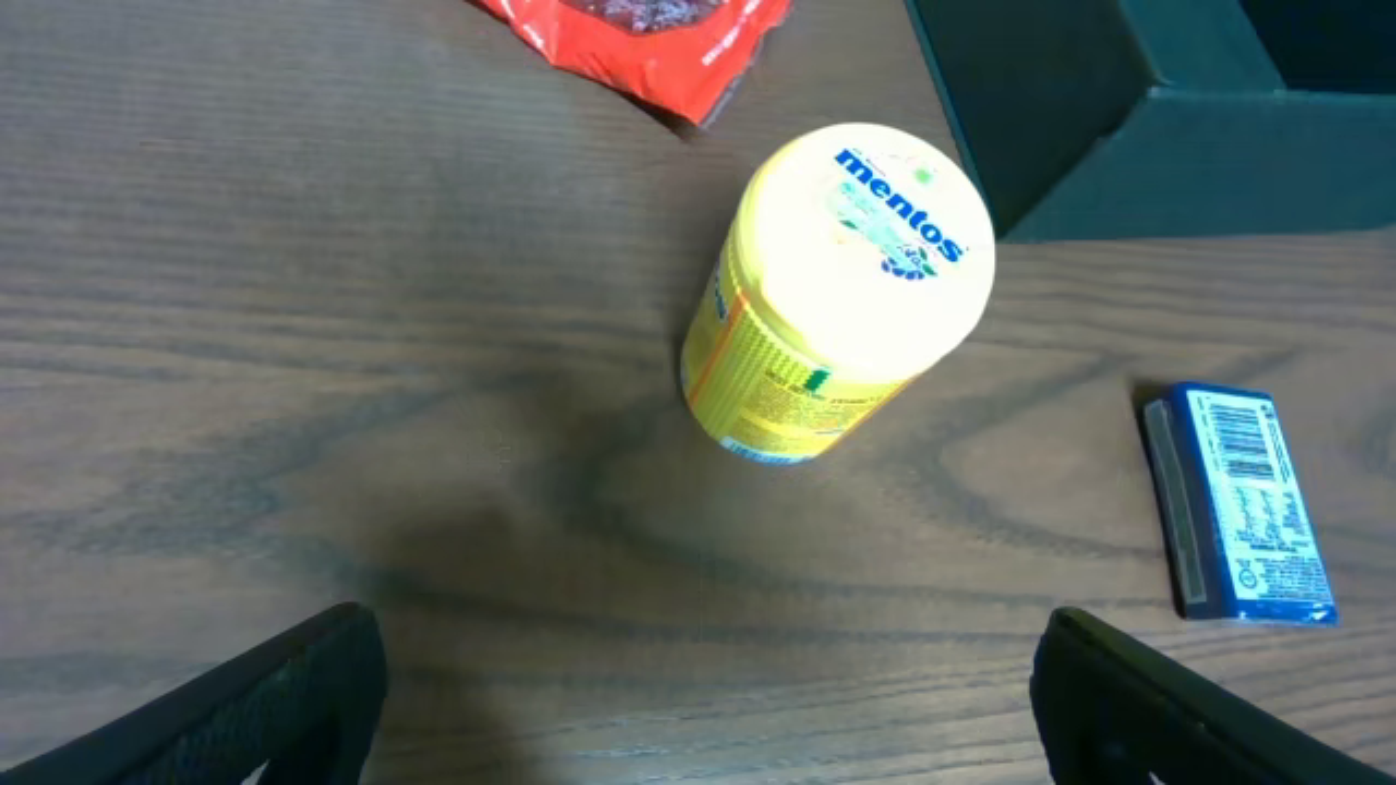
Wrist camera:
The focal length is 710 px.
* **longest side of the small flat blue box at x=1240, y=502:** 7.5 centimeters
* **depth at the small flat blue box at x=1240, y=502:** 22.0 centimeters
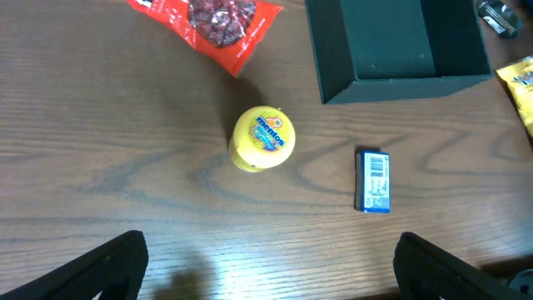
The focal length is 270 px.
* **longest side of the small blue box at x=372, y=181:** 8.0 centimeters
* **depth at the red snack packet at x=211, y=20:** 31.3 centimeters
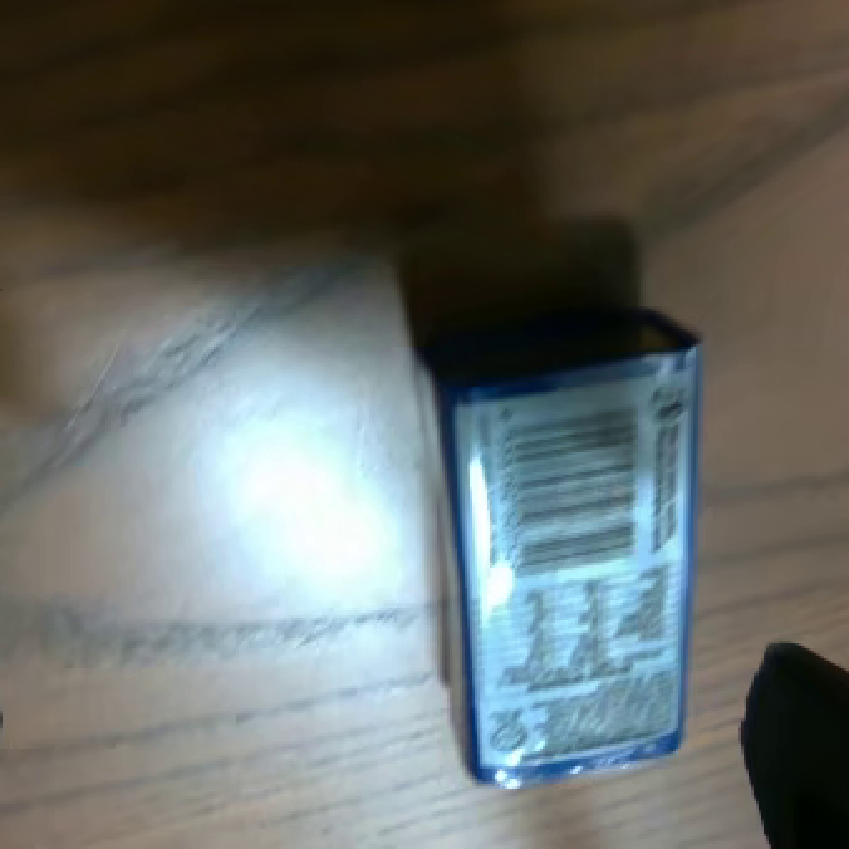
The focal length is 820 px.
* **longest side of the small blue packet at x=573, y=548:** 7.8 centimeters
* **depth at the small blue packet at x=573, y=548:** 12.1 centimeters
